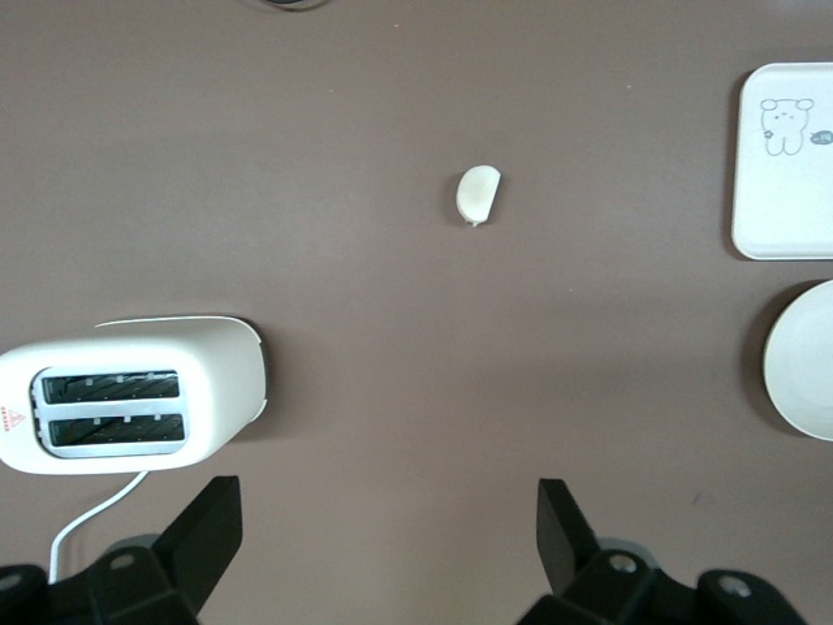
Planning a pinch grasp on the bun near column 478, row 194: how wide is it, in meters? 0.045 m
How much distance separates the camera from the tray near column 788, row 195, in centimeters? 59.2 cm
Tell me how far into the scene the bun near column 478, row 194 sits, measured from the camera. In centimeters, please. 57.4 cm
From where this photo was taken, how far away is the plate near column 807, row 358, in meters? 0.611 m
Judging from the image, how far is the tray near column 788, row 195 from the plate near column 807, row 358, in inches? 7.8 in
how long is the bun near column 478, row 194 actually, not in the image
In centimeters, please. 6.8 cm
